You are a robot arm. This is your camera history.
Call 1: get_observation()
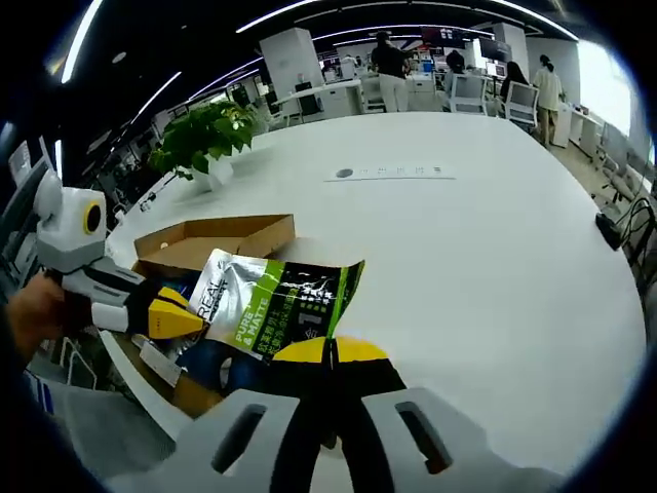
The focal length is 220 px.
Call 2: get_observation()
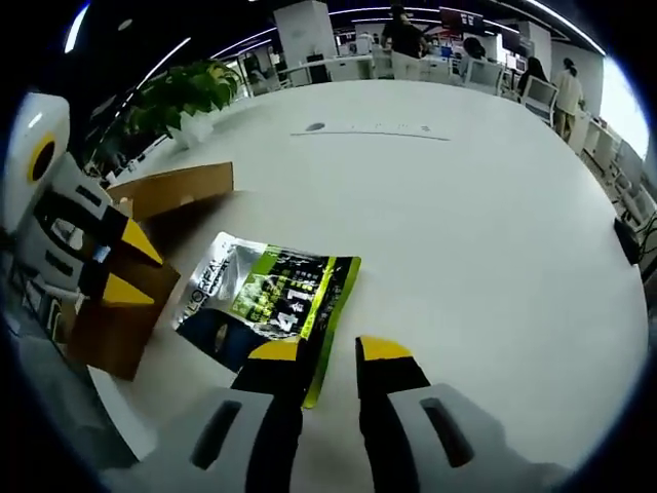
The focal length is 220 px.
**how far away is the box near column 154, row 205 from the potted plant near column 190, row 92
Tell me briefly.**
I'd say 50.7 cm.

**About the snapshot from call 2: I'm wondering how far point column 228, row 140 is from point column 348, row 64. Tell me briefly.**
Estimated: 268.7 cm.

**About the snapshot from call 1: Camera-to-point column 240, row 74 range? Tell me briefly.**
It's roughly 421.5 cm from the lens.

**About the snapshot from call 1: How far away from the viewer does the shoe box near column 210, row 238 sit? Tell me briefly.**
It's roughly 39.5 cm from the lens.

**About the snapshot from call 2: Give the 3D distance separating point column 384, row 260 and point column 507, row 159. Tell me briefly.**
About 28.8 cm.

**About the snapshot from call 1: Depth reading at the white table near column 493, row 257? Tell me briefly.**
The depth is 23.9 cm.

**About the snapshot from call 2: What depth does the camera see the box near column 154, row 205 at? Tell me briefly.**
15.8 cm from the camera.

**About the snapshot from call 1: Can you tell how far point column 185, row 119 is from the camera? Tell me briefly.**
Depth: 43.2 cm.

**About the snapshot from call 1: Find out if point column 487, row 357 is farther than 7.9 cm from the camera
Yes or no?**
Yes.

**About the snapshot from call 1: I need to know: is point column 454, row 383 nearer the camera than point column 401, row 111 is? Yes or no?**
Yes.

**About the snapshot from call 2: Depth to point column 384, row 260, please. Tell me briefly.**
It's about 17.6 cm away.

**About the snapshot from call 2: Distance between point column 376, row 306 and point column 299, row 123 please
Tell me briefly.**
roughly 42.3 cm

